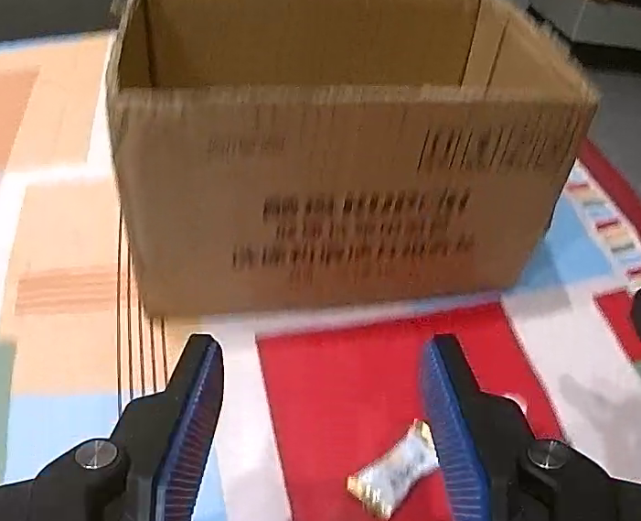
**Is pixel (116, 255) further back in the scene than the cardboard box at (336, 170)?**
Yes.

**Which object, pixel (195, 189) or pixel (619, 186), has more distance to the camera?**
pixel (619, 186)

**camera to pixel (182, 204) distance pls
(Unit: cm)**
24.9

